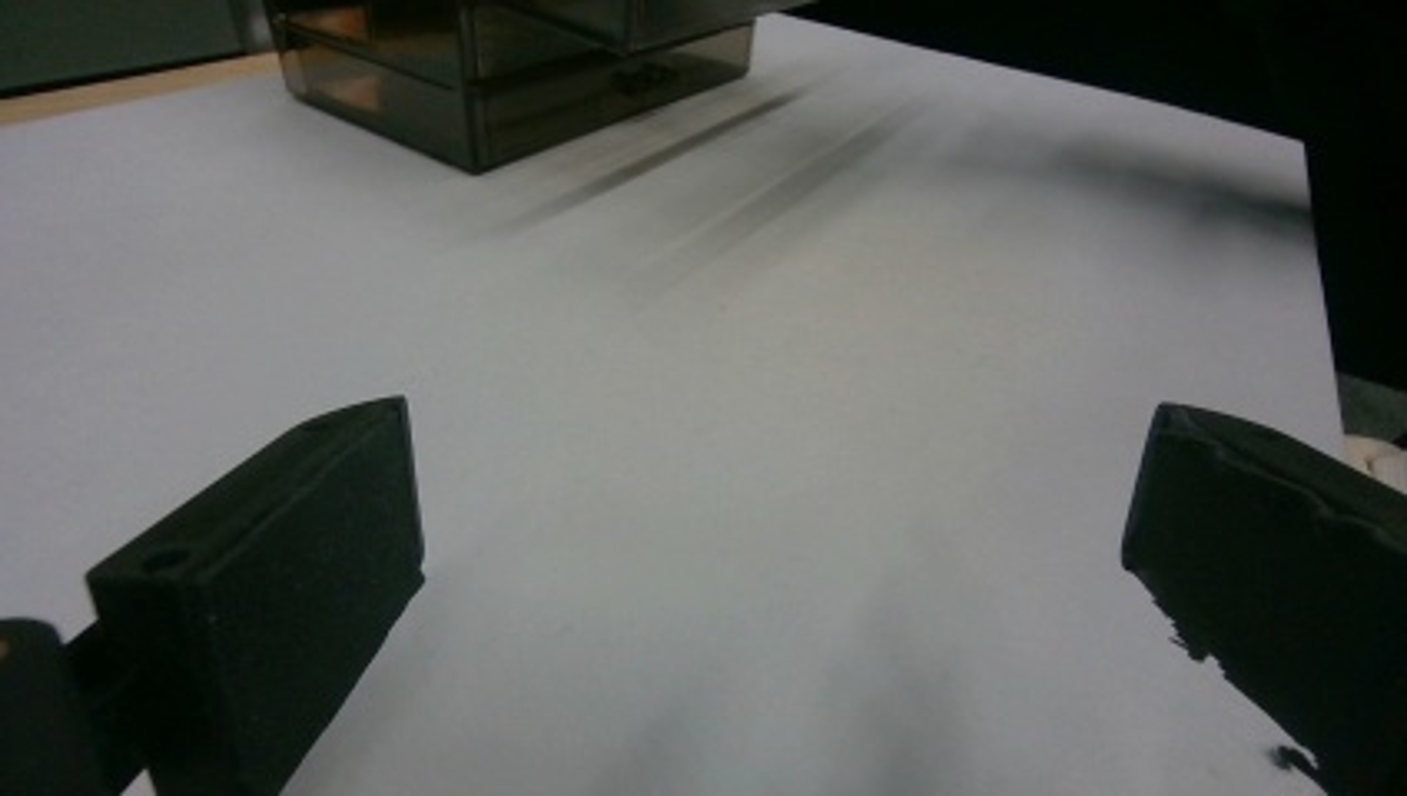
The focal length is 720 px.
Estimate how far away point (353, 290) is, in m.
0.238
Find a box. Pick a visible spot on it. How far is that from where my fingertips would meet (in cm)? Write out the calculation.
Where the fingertips would meet: at (765, 446), depth: about 11.4 cm
Box: at (499, 77), depth: about 29.7 cm
Forward = object depth - fingertip depth = 29.7 - 11.4 = 18.3 cm
Right of the fingertips: about -9.4 cm
Down from the fingertips: about -14.0 cm
Total distance = sqrt(forward^2 + right^2 + down^2) = sqrt(18.3^2 + (-9.4)^2 + (-14.0)^2) = 24.9 cm
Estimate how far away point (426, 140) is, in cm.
31.7
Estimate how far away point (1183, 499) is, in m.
0.070
